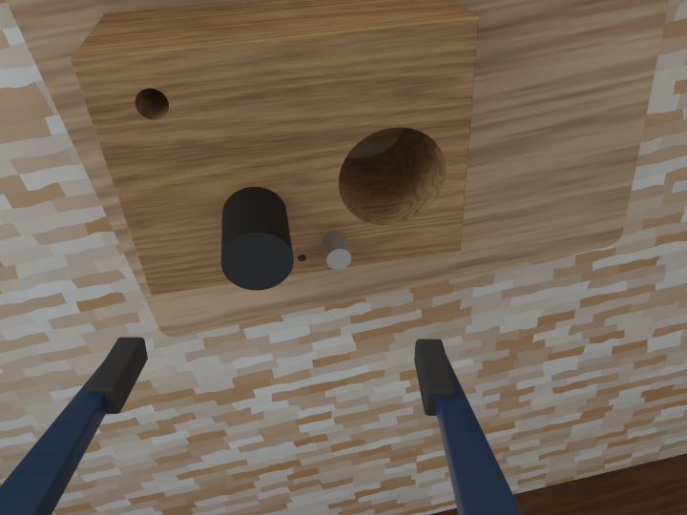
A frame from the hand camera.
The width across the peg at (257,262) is 2.8 centimetres.
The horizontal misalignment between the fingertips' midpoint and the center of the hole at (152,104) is 4.5 centimetres.
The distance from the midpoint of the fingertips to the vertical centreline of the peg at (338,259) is 5.6 centimetres.
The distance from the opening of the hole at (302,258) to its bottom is 0.5 centimetres.
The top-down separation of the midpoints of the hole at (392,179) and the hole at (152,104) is 10.3 centimetres.
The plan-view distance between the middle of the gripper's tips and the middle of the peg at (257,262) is 3.0 centimetres.
